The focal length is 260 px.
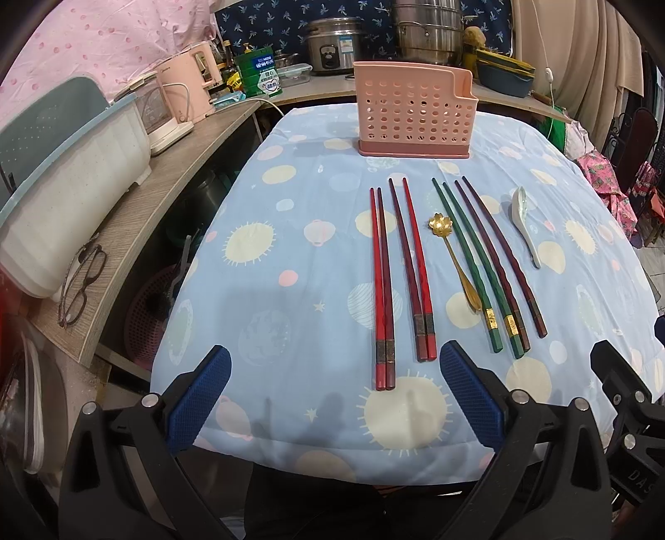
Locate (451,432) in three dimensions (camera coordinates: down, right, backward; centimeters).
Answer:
(12.1, 8.7, -14.7)

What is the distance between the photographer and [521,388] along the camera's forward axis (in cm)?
15.0

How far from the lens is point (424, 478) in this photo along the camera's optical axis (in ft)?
0.435

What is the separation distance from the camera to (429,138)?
0.329m

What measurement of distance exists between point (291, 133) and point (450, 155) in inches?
11.92

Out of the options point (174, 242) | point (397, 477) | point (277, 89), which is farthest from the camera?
point (277, 89)

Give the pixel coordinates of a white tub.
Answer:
(62, 178)

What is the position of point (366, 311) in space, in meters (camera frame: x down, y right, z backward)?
(0.036, 0.028, -0.216)

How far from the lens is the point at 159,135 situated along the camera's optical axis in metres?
0.472

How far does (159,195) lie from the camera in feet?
1.054

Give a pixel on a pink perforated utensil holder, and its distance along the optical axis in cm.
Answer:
(413, 112), 29.9 cm

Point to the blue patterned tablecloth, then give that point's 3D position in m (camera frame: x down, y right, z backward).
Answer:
[290, 257], at (-0.013, -0.044, -0.261)

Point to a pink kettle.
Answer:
(191, 92)

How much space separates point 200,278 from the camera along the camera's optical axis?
262 millimetres

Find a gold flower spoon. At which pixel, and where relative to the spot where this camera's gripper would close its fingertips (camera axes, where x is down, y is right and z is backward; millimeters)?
(454, 257), offset (-47, 123, -107)

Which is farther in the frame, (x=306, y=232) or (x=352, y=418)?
(x=306, y=232)

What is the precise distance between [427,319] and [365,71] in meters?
0.310

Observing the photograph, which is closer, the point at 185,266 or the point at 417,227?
the point at 417,227

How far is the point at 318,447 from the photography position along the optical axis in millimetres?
159

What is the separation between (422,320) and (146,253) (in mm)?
726

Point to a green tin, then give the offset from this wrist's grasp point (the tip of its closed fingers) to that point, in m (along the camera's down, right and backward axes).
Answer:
(262,76), offset (-0.637, -0.222, -0.477)

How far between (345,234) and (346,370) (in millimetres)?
143

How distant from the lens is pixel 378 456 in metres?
0.149
